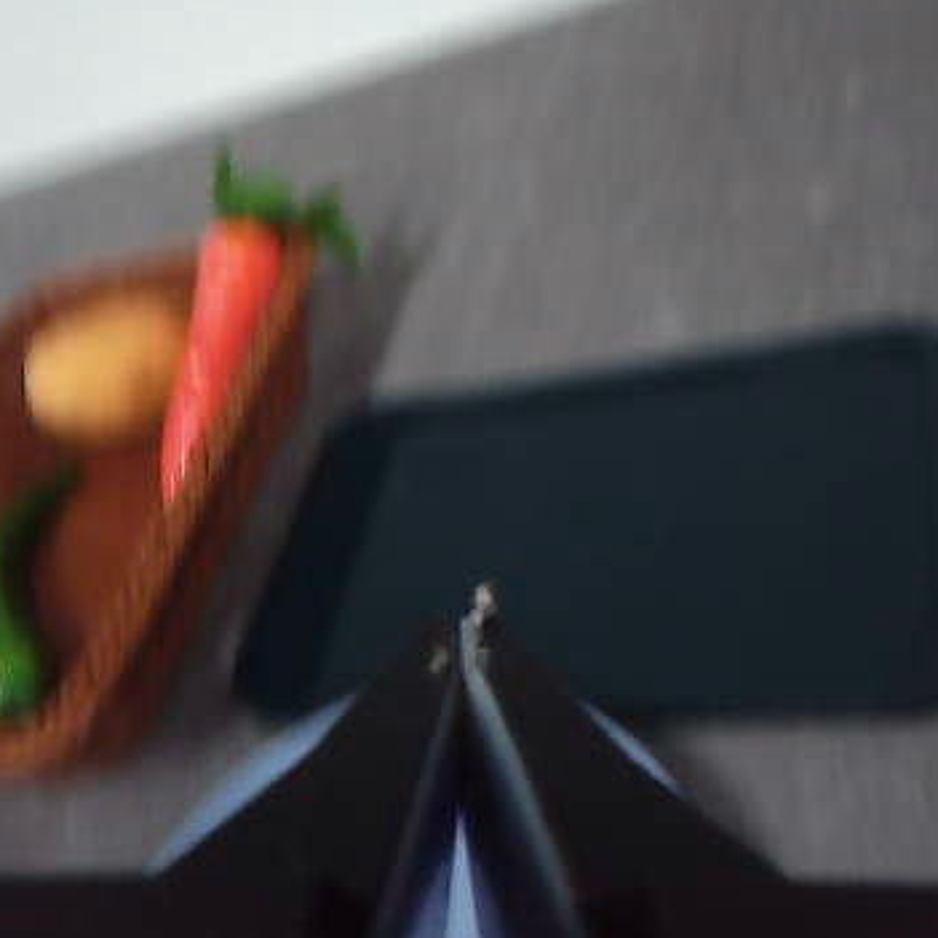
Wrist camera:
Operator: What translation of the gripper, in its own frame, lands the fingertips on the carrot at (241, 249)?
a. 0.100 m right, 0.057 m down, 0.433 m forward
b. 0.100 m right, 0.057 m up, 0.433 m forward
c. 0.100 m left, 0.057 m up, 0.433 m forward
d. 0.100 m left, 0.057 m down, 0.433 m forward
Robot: d
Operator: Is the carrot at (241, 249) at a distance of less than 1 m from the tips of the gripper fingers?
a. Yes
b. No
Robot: a
